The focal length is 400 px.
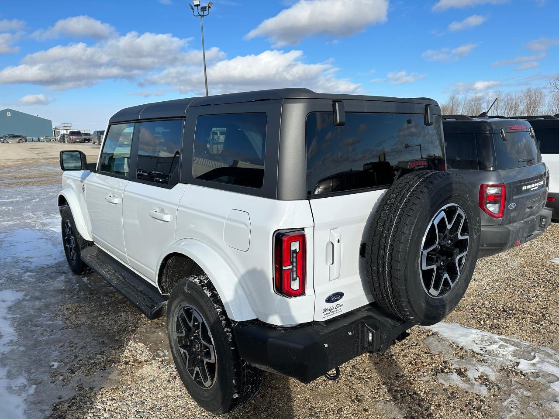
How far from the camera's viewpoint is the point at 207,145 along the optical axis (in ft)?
8.92

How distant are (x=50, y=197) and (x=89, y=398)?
10.2 metres

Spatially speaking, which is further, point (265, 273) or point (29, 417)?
point (29, 417)

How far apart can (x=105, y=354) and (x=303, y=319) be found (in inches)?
81.2

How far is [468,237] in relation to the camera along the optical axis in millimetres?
2656

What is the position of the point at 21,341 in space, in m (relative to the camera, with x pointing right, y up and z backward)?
(-2.31, -1.18, -3.58)

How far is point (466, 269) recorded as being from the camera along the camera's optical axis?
2719 mm

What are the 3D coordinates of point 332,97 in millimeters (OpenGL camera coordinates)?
(305, 646, -2316)

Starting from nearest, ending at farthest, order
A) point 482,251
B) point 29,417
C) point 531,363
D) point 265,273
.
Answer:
point 265,273
point 29,417
point 531,363
point 482,251

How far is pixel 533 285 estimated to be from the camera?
4.69m

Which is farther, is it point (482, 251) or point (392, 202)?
point (482, 251)

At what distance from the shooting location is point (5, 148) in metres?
45.4

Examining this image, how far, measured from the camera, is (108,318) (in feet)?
13.1

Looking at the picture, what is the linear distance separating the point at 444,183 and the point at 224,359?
1.68 m

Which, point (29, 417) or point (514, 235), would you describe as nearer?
point (29, 417)

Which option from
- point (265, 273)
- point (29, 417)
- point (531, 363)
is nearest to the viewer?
point (265, 273)

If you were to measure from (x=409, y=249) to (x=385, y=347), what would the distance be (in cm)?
70

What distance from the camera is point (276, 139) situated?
219cm

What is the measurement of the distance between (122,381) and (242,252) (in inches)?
63.8

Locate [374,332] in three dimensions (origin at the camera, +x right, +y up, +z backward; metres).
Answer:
(0.56, -0.73, -2.37)

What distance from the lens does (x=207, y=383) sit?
262 cm

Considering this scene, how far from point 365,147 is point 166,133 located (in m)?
1.59

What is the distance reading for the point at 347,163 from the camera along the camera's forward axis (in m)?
2.39
